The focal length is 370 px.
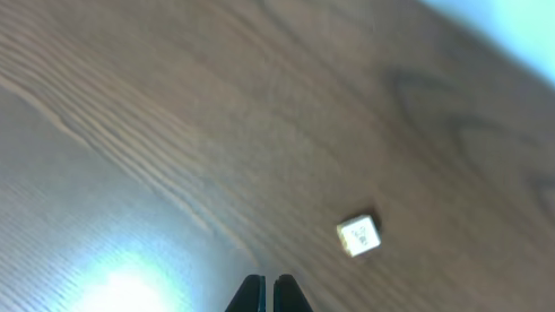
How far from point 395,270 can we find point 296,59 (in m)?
0.252

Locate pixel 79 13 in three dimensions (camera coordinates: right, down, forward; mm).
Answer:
(-218, -157, 398)

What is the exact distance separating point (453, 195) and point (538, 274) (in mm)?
125

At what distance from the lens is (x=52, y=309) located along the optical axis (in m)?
0.367

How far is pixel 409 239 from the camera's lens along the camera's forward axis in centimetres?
39.5

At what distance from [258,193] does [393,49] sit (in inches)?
8.68

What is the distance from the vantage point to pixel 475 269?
0.395 m

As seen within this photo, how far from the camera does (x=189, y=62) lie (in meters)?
0.400

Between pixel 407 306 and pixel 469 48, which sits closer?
pixel 407 306

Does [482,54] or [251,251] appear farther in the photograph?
[482,54]

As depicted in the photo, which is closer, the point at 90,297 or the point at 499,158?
the point at 90,297

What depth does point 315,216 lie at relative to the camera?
391 mm

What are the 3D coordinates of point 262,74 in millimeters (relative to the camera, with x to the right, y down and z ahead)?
(-17, -89, 403)

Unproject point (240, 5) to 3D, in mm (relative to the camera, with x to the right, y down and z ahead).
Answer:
(-42, -168, 410)

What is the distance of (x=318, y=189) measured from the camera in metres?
0.394

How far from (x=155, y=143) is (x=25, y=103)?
14.7 cm

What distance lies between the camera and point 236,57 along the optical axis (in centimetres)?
40.4

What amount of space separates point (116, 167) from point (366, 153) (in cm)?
26.8

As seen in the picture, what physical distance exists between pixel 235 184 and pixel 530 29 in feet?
1.206

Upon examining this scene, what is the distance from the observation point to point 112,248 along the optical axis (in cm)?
37.6

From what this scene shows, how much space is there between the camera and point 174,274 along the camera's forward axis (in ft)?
1.237
